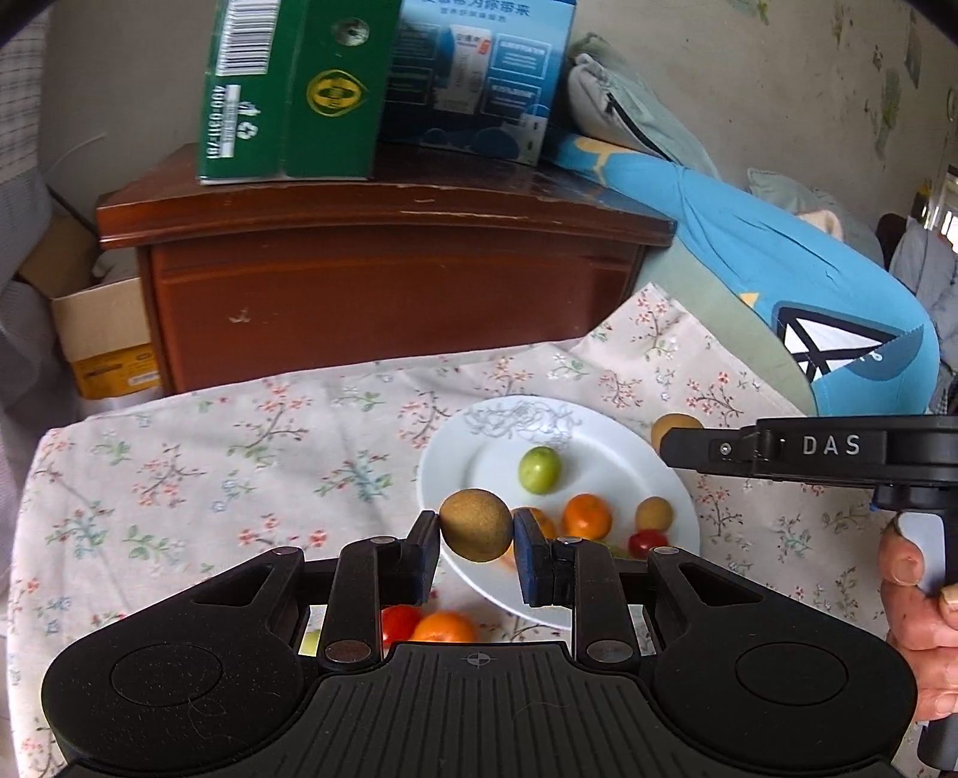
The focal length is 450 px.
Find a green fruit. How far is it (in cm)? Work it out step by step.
Position in the image: (539, 469)
Opposite edges: (540, 446), (540, 494)
Size in the image = 494 - 446 = 48 px
Actual size ~ 3.3 cm
Depth = focal length * actual size / size in the image = 450 * 3.3 / 48 = 30.9 cm
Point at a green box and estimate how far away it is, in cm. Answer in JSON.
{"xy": [299, 90], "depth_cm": 19.7}
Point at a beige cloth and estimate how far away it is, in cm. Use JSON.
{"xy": [239, 454], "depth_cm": 28.0}
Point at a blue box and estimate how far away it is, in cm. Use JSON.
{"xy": [479, 72], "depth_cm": 42.0}
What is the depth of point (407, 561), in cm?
10.7
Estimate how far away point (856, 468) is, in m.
0.10
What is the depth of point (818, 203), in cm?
85.9
